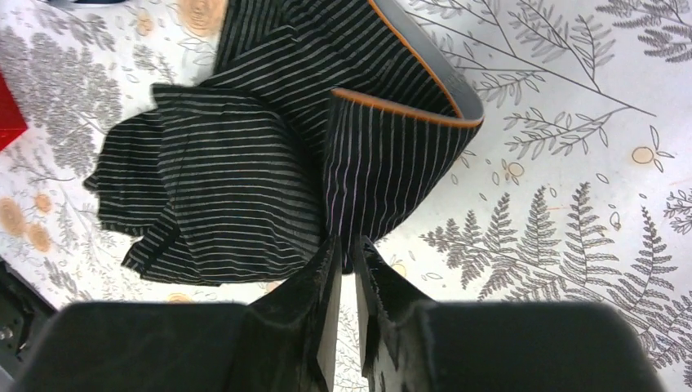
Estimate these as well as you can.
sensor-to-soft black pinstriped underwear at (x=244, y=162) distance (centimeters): 20.9
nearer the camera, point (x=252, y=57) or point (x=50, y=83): point (x=252, y=57)
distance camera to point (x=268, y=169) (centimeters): 20.1
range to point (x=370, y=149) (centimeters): 15.3
